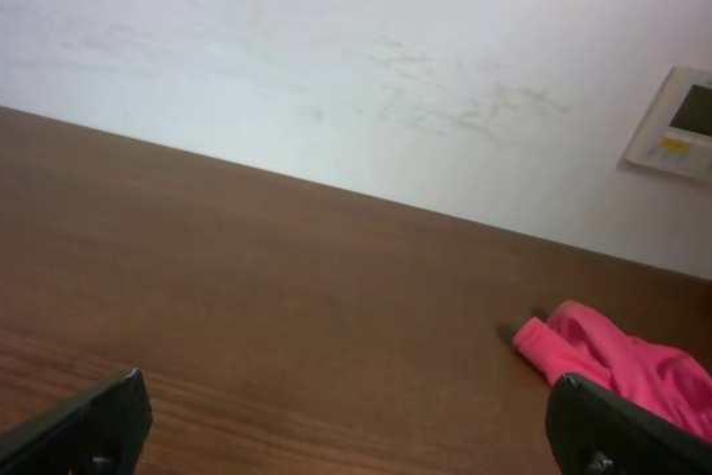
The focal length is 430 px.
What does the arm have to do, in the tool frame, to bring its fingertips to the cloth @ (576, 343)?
206 mm to the right; 178 mm down; 241 mm forward
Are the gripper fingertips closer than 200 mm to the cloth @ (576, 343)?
no
